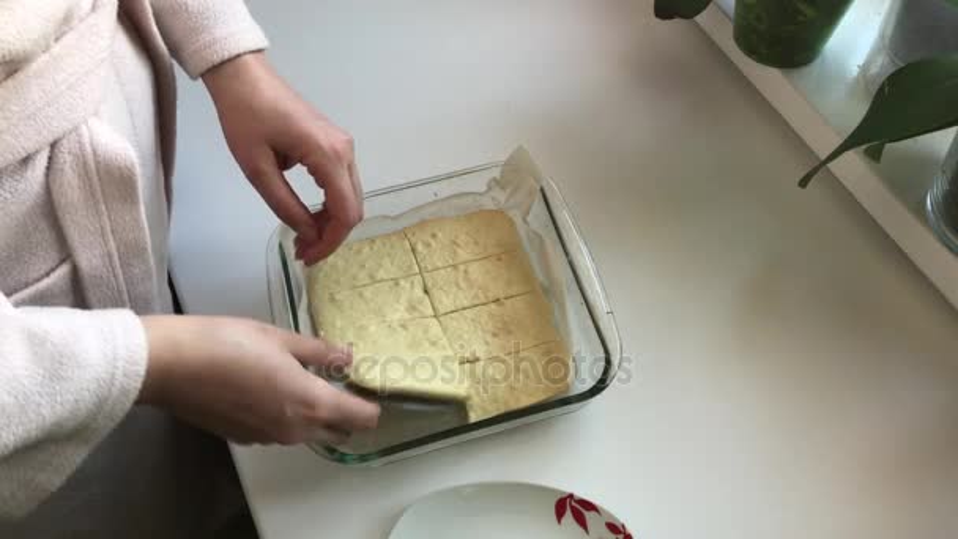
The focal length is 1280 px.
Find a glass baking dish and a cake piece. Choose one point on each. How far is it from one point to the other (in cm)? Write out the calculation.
Glass baking dish: at (547, 262), depth ≈ 89.5 cm
Cake piece: at (402, 358), depth ≈ 83.0 cm
Gap in the image plane ≈ 11.6 cm
Depth gap = 89.5 − 83.0 = 6.5 cm
Total distance = √(gap in the image plane² + depth gap²) = √(11.6² + 6.5²) = 13.3 cm
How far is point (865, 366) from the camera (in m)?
0.886
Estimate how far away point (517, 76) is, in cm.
104.3
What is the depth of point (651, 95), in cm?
104.4
